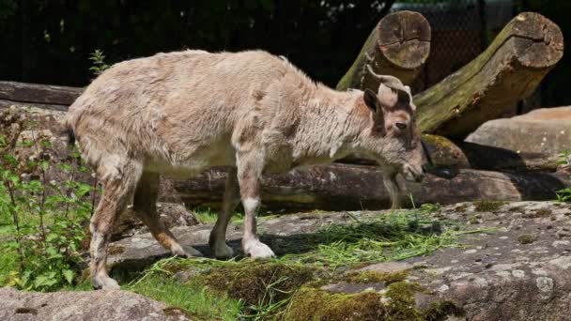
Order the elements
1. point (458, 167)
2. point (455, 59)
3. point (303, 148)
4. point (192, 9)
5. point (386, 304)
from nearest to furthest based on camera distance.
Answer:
point (386, 304) → point (303, 148) → point (458, 167) → point (192, 9) → point (455, 59)

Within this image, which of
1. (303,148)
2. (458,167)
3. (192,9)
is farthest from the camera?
(192,9)

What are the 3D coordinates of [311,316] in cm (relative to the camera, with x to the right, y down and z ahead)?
(16, 95, 1118)

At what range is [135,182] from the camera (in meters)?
13.6

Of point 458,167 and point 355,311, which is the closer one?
point 355,311

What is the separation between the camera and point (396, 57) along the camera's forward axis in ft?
60.7

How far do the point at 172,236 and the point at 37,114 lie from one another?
408 centimetres

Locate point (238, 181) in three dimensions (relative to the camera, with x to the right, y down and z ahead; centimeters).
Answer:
(-38, 17, 1471)

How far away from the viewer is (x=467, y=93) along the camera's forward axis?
19766 millimetres

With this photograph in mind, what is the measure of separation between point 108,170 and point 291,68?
6.72 ft

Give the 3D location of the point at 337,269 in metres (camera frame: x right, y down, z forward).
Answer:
(0.36, 0.76, 12.75)

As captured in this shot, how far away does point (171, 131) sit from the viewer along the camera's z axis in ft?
45.7

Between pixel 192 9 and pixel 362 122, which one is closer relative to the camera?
pixel 362 122

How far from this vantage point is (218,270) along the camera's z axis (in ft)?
43.1

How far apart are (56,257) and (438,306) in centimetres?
378

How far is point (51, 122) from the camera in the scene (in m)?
18.1

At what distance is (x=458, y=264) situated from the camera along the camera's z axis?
12.1 metres

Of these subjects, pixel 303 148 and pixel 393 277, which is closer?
pixel 393 277

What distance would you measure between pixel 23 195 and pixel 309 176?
368 centimetres

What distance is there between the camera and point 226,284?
492 inches

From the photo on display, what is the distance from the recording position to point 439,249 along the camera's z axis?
13.3 meters

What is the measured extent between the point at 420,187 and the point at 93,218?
665 cm

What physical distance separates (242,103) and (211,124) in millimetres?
283
